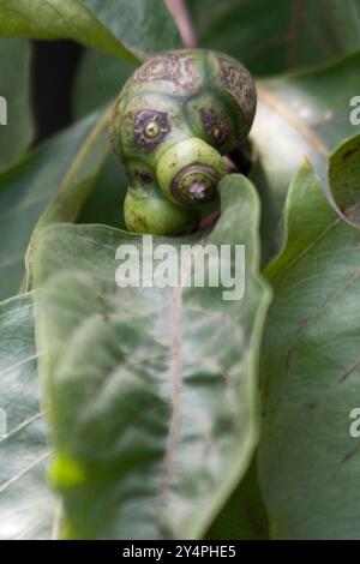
required jaw opening for the green unripe fruit located at column 180, row 136 (centimetres) = 3
the large green leaf located at column 147, row 381 depth value (centimetres) = 36
the green unripe fruit located at column 180, row 136 maximum length (centimetres) = 5
